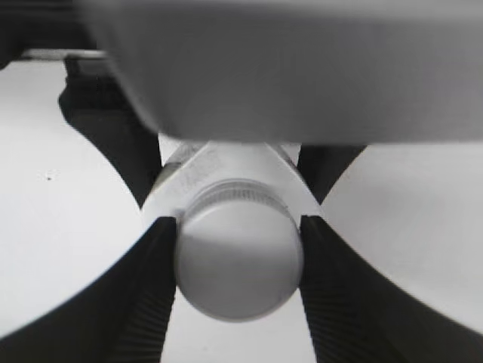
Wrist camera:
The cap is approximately 3.6 centimeters in width.
